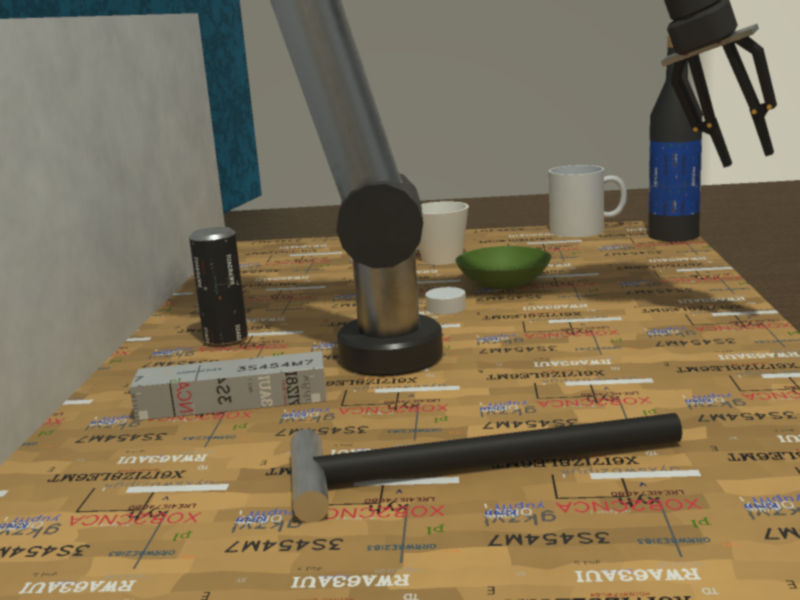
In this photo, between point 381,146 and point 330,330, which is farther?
point 330,330

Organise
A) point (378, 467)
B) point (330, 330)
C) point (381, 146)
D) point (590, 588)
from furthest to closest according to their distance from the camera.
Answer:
point (330, 330) → point (381, 146) → point (378, 467) → point (590, 588)

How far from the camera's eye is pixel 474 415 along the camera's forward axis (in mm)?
861

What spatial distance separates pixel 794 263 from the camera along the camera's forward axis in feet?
12.753

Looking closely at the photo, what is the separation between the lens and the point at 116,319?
3.638 feet

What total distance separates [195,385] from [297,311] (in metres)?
0.320

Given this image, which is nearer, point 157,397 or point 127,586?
point 127,586

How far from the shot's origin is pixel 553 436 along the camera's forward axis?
2.486 ft

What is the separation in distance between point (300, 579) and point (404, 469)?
14.5 cm

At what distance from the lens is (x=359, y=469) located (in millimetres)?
739

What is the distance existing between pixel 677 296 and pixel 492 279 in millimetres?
232

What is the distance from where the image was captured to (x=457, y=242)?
1.365m

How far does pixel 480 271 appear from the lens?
3.945 feet

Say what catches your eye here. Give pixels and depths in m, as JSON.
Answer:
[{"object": "can", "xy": [218, 286], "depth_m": 1.066}, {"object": "hammer", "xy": [460, 454], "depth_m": 0.748}]

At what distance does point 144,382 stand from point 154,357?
0.178m

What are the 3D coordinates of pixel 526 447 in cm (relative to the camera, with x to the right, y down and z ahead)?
(10.3, 12.0, 75.4)

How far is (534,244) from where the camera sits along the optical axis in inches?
57.05

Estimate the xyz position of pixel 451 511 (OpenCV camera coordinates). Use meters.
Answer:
(0.039, 0.160, 0.700)
